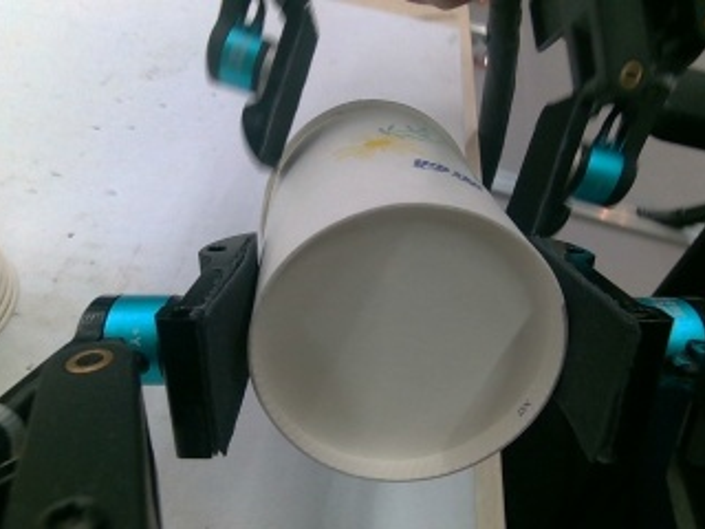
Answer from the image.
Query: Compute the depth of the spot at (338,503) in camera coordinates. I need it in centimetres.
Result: 17.7cm
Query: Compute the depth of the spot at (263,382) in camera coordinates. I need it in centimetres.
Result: 8.4cm
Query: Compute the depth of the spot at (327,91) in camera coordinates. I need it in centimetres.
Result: 33.4cm
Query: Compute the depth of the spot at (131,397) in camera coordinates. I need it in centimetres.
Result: 6.0cm
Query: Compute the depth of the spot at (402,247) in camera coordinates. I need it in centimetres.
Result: 7.8cm
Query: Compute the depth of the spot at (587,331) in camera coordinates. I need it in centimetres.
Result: 8.4cm
